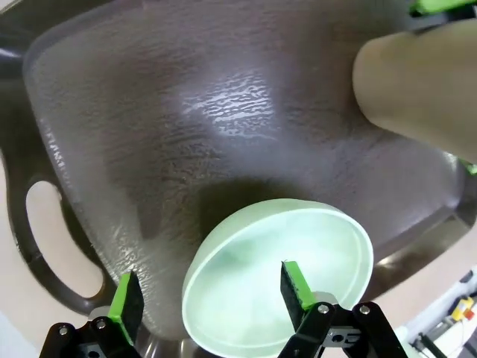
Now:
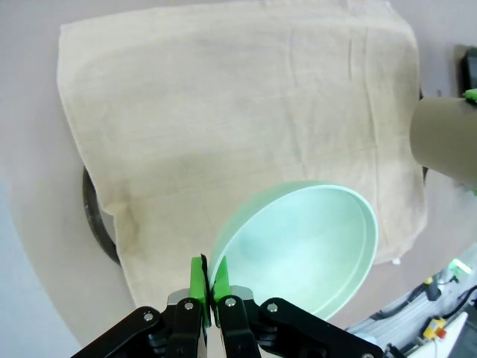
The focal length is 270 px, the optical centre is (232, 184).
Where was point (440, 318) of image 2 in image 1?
[468, 297]
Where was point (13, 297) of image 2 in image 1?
out of view
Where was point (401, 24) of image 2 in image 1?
out of view
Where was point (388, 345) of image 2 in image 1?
[419, 334]
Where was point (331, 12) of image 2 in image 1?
out of view
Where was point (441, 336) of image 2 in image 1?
[469, 317]
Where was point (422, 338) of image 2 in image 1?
[451, 319]
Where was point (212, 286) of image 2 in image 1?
on the gripper
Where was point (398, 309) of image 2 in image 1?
hidden
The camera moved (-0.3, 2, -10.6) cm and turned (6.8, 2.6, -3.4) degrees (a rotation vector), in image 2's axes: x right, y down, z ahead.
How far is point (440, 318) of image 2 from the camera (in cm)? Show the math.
Match in image 1: (468, 297)
Lens distortion: too large to triangulate
Estimated depth: about 74.7 cm
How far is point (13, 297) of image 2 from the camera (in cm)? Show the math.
Match in image 1: out of view, so can't triangulate
Estimated depth: about 24.5 cm
